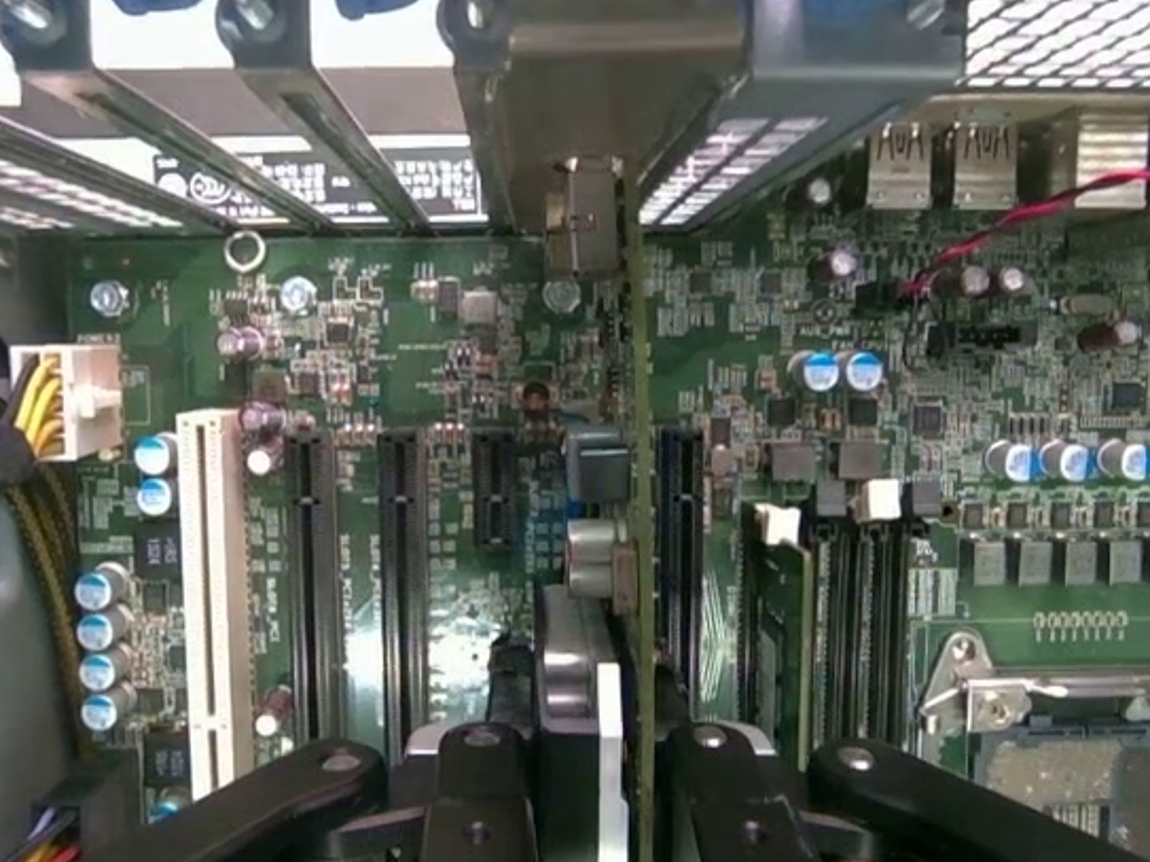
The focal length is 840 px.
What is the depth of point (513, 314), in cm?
18.5
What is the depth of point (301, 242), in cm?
18.3
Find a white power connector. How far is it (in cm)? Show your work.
Pixel: (90, 367)
Edges: (65, 346), (69, 461)
Span in the image = sqrt((69 - 65)^2 + (461 - 346)^2) = 115 px
Actual span: about 2.3 cm
Distance = focal length * actual span / span in the image = 840 * 2.3 / 115 = 16.8 cm
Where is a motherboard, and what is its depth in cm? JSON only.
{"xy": [930, 505], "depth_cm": 17.1}
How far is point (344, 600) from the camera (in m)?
0.19
